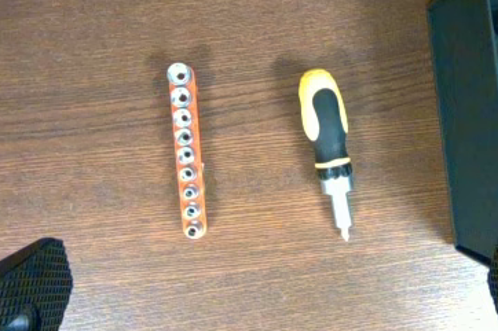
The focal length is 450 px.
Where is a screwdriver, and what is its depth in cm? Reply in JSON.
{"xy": [323, 113], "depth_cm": 29.6}
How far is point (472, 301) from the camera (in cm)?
31.6
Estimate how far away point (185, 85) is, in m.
0.31
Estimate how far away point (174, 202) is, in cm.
31.6
